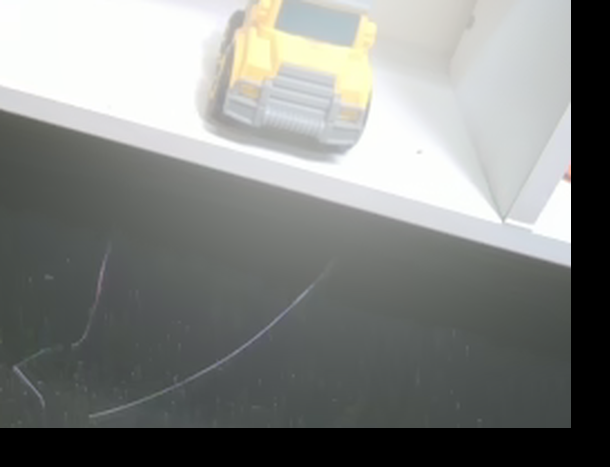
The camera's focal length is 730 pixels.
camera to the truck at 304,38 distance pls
Looks like 11.3 inches.
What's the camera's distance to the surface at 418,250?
About 17.9 inches.
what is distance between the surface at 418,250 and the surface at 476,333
The distance is about 2.7 inches.
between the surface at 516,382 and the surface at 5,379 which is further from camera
The surface at 516,382 sits farther back.
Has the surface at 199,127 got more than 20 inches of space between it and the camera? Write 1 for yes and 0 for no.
0
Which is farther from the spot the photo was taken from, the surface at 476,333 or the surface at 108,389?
Farther: the surface at 476,333
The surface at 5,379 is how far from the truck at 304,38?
Around 7.1 inches.
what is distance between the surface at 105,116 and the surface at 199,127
Roughly 1.6 inches in a straight line.
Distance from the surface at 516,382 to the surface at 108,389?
roughly 8.2 inches
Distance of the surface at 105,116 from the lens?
Roughly 11.6 inches.
